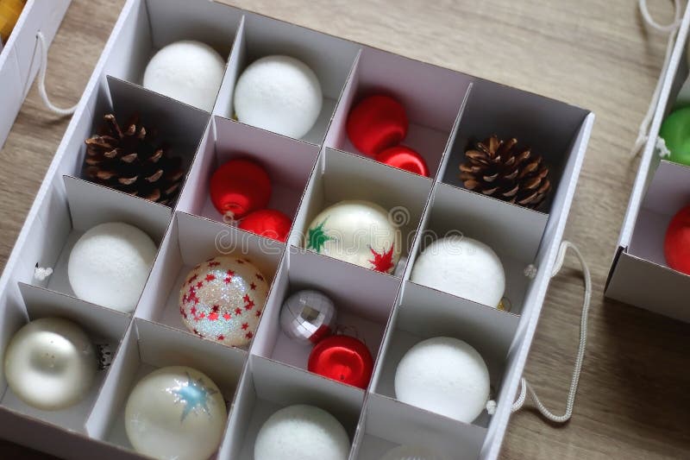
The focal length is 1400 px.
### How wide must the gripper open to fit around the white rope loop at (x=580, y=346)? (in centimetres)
4.6

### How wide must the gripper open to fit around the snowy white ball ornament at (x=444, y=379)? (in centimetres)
6.0

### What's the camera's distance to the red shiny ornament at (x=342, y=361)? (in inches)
35.5

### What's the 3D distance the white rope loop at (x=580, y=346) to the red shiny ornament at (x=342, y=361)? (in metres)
0.171

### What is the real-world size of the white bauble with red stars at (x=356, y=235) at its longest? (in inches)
2.4

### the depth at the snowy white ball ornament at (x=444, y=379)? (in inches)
34.9

